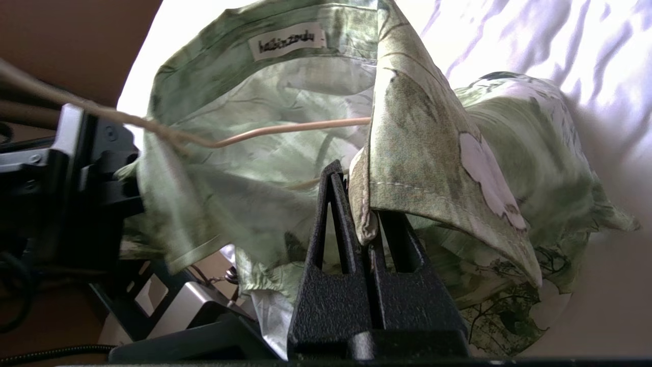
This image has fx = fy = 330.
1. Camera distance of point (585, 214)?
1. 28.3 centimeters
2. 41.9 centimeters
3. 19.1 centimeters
1
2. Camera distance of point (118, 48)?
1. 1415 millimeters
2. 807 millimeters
1
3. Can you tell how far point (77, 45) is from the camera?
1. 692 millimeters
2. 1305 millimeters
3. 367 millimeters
2
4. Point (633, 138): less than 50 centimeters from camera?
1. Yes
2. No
1
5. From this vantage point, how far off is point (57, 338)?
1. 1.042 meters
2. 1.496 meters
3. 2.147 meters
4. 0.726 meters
2
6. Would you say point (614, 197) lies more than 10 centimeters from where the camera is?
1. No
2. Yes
2
